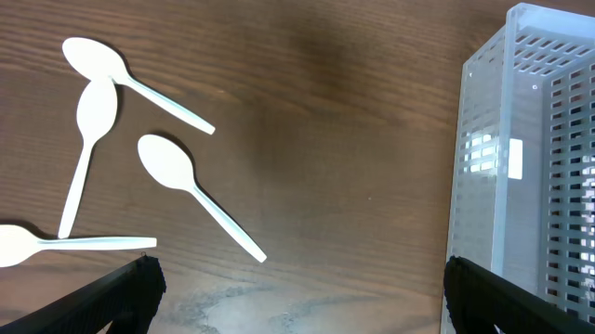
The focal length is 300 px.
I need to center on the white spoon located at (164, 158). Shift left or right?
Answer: left
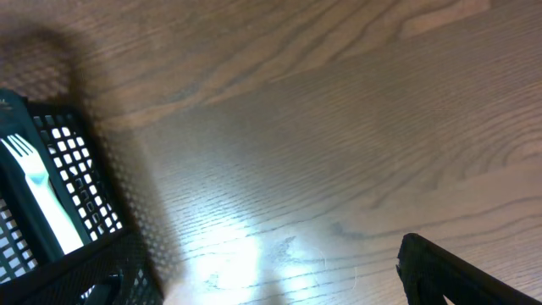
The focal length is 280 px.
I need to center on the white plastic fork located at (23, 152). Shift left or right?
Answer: left
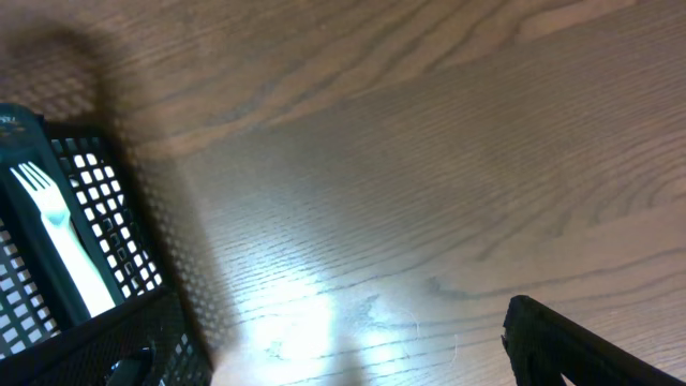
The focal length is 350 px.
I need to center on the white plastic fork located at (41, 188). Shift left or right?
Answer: left
